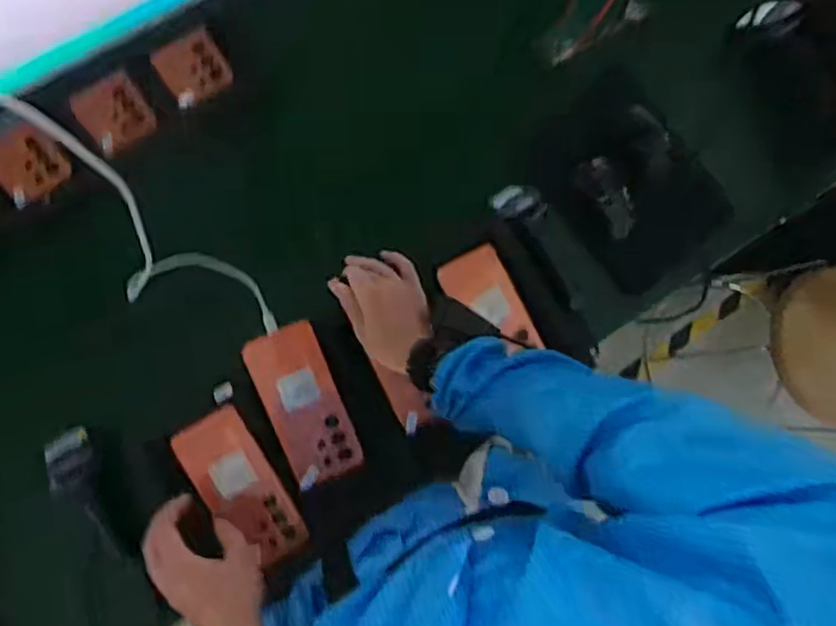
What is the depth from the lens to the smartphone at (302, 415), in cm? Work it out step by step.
Edges: (272, 332), (336, 477)
True size parallel to the image plane ≈ 17.1 cm
Size in the image = √((336 − 272)² + (477 − 332)²) = 158 px
Focal length ≈ 670 px
Depth = focal length × true size / size in the image = 670 × 17.1 / 158 = 72.5 cm
